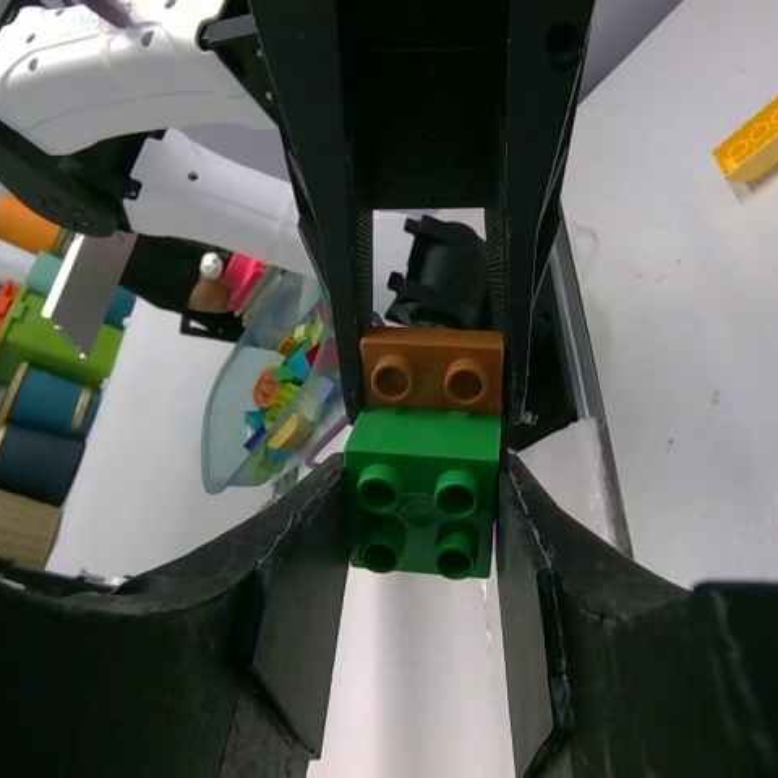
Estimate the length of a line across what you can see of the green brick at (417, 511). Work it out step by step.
True span ≈ 3.6 cm
Edges: (414, 571), (424, 411)
Apparent span = √((424 − 414)² + (571 − 411)²) = 160 px
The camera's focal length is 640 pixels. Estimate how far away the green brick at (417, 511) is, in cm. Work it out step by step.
Depth = focal length × true span / apparent span = 640 × 3.6 / 160 = 14.4 cm
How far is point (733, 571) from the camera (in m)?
0.350
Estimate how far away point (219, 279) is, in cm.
141.6
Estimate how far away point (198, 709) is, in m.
0.061
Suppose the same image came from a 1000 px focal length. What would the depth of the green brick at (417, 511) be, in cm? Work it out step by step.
Depth = focal length × true span / apparent span = 1000 × 3.6 / 160 = 22.5 cm
